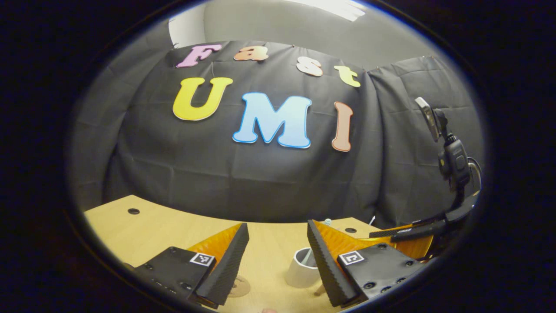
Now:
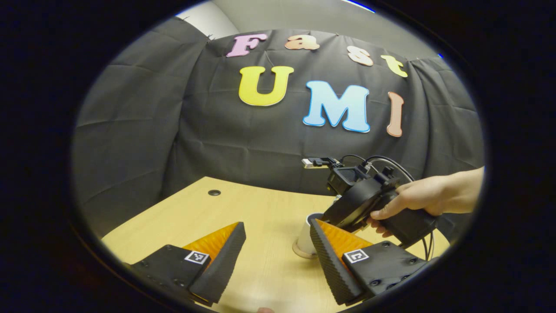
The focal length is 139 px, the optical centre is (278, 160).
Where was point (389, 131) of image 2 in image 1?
[335, 145]
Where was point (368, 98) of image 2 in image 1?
[309, 109]
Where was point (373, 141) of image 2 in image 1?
[315, 157]
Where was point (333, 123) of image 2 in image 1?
[267, 139]
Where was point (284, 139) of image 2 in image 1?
[210, 158]
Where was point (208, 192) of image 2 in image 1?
[128, 210]
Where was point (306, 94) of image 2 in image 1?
[240, 107]
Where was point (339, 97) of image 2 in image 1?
[275, 110]
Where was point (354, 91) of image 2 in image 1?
[294, 102]
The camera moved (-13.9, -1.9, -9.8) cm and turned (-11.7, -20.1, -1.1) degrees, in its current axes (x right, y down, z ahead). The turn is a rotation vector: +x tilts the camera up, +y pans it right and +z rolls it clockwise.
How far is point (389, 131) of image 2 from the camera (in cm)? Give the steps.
Match in image 1: (335, 145)
Lens distortion: too large to triangulate
Estimated depth: about 68.2 cm
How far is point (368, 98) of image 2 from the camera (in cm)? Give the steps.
Match in image 1: (309, 109)
Lens distortion: too large to triangulate
Estimated depth: about 67.7 cm
